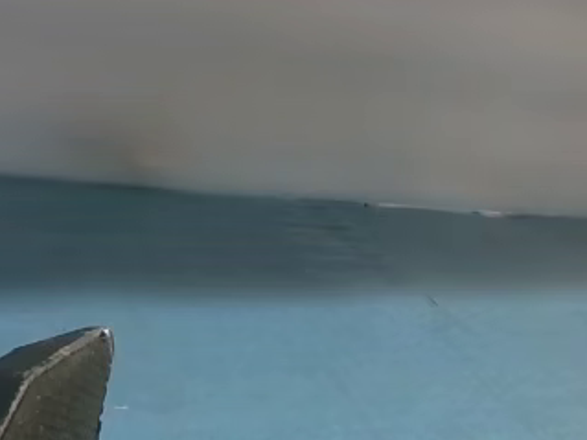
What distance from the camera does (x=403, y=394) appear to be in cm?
36.0

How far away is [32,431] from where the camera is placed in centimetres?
7.5

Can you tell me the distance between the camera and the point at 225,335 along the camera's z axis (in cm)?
39.1

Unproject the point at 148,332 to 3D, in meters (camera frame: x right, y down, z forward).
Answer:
(-0.077, 0.061, 0.382)

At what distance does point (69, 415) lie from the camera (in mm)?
87

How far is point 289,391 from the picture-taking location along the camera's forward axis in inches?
13.67

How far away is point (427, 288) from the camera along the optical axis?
0.501 meters

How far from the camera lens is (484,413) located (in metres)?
0.357

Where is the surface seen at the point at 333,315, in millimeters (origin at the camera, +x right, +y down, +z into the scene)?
(25, 60, 437)

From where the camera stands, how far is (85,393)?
9.3 centimetres

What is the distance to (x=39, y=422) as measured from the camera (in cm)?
7.7
